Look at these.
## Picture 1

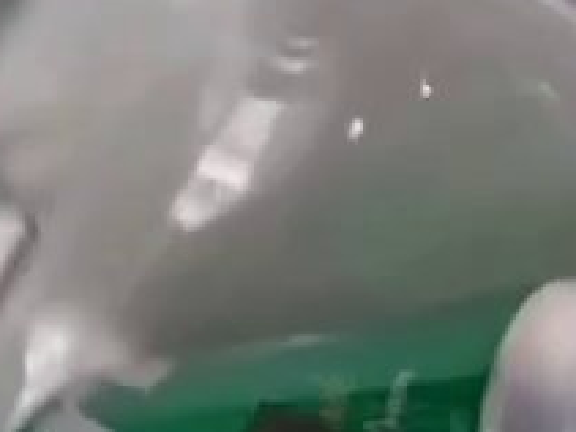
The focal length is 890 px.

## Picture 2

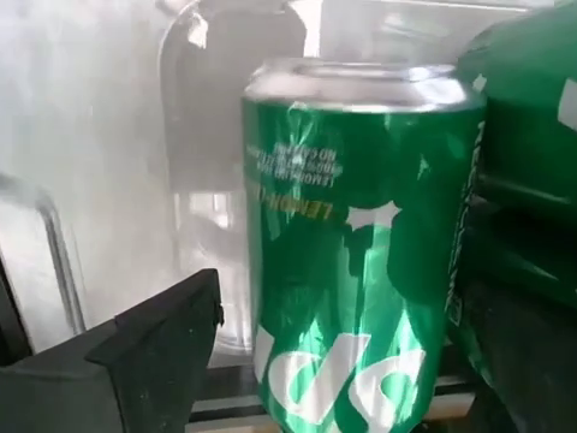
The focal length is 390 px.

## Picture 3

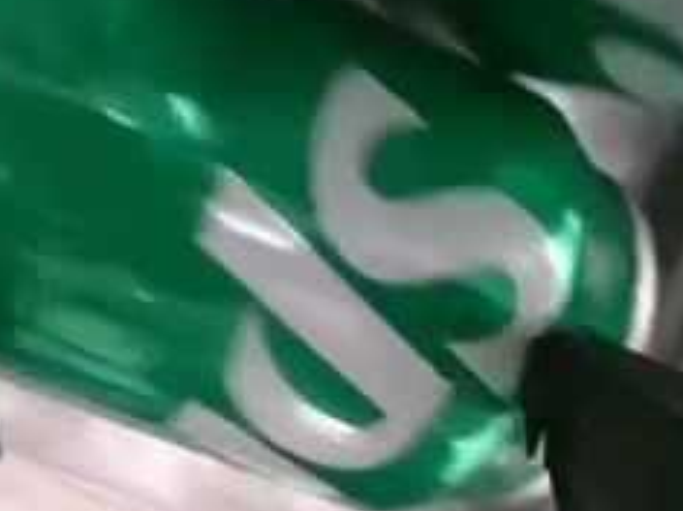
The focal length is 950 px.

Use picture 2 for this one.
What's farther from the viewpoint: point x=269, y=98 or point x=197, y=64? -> Point x=197, y=64.
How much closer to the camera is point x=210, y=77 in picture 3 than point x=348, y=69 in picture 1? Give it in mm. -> 77 millimeters.
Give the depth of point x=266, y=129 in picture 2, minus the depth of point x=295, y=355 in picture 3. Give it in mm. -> -29 millimeters.
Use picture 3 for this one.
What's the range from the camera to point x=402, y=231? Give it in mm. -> 98 millimeters.
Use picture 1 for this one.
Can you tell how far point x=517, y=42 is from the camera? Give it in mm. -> 161 millimeters.
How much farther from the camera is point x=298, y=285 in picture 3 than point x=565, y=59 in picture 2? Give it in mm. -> 31 millimeters.
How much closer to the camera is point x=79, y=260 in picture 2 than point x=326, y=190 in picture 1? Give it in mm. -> 32 millimeters.
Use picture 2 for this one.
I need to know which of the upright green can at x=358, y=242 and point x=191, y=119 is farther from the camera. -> Point x=191, y=119.
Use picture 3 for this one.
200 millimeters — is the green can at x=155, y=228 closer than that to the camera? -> Yes.
